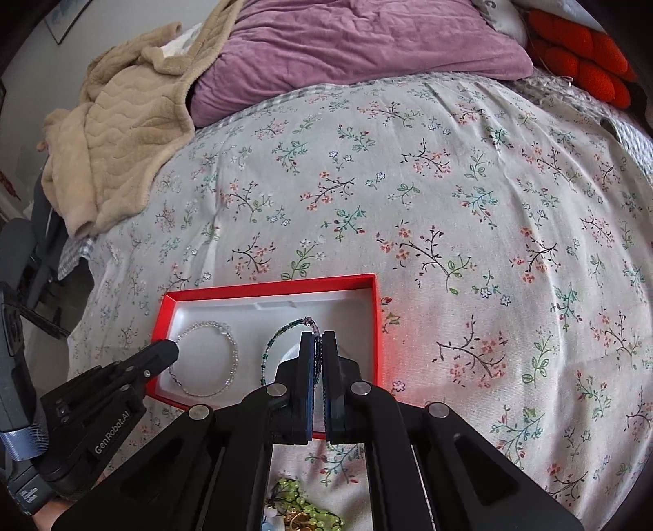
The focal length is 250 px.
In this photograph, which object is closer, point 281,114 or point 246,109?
point 281,114

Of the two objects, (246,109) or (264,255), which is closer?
(264,255)

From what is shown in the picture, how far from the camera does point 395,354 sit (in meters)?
0.17

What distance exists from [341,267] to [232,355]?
4.55 inches

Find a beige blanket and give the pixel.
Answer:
[123, 135]

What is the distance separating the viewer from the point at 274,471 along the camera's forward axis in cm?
14.5

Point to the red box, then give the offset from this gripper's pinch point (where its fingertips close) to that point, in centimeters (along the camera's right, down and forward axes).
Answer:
(285,286), offset (-2.3, -2.9, 3.7)

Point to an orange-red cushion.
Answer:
(583, 52)

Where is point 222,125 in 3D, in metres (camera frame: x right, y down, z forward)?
(-0.195, -0.303, 0.415)

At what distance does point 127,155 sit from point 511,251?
30.34 inches

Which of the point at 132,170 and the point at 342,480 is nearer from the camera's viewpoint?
the point at 342,480

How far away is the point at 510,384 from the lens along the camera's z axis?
122 millimetres

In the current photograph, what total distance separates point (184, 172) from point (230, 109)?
228mm

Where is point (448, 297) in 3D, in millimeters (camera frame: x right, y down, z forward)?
(99, 17, 174)

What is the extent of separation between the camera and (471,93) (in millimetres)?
241

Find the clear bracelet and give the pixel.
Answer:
(234, 346)

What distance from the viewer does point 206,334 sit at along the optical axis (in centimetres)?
18.7

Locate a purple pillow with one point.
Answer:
(346, 44)

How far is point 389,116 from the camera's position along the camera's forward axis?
0.861ft

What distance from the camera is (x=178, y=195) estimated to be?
34.2 centimetres

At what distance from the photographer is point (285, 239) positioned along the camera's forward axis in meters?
0.25

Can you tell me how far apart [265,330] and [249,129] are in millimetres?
324
